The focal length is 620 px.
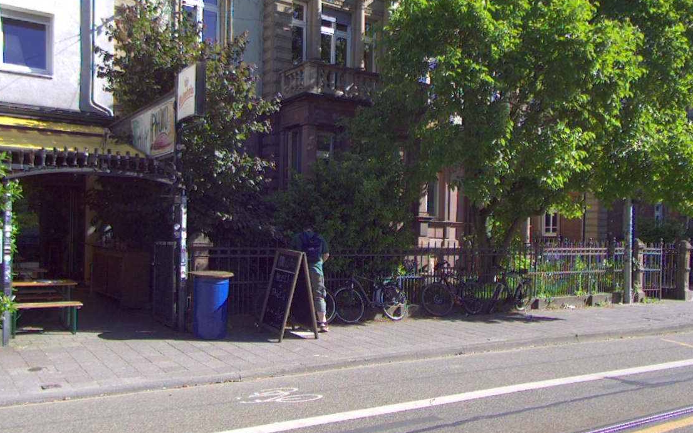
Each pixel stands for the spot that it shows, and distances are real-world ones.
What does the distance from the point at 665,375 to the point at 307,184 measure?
663 centimetres

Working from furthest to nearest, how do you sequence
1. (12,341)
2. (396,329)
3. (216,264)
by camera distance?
(396,329), (216,264), (12,341)

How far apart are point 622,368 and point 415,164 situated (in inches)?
231

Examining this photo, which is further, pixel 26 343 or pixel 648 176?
pixel 648 176

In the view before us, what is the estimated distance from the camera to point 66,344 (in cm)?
809

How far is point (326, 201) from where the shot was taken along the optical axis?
11.9 meters

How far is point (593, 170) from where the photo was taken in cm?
1602

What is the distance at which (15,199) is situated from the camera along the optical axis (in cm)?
986

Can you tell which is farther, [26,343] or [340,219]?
[340,219]

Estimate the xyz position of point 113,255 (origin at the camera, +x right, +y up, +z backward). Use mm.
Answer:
(-4660, -757, -11896)

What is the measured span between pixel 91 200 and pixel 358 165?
20.1 feet

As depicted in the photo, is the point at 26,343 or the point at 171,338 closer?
the point at 26,343

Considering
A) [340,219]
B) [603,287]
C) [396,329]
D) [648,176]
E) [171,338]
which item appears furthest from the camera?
[603,287]

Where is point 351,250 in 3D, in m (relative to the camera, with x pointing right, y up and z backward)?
(0.09, -0.67, -12.37)

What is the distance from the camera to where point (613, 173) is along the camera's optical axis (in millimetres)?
14619

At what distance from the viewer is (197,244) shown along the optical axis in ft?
33.0

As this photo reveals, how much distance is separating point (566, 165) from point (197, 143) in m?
7.48

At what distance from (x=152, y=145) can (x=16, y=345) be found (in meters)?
4.40

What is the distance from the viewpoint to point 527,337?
1109 centimetres

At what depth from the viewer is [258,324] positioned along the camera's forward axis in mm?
10141

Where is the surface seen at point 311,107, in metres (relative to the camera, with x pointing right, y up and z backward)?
(-0.97, 2.76, -16.38)

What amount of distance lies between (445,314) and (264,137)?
7.63m

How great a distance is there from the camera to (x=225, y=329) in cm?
976
